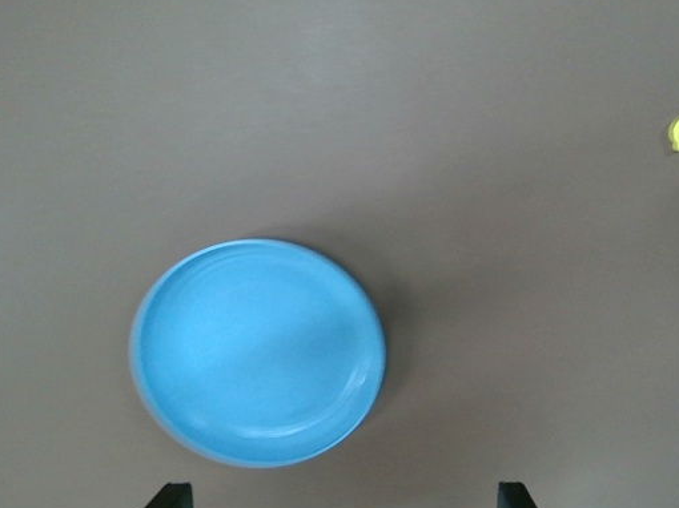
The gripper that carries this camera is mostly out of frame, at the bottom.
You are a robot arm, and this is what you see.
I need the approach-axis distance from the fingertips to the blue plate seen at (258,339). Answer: 26.3 centimetres.
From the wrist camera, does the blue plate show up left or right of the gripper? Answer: Left.
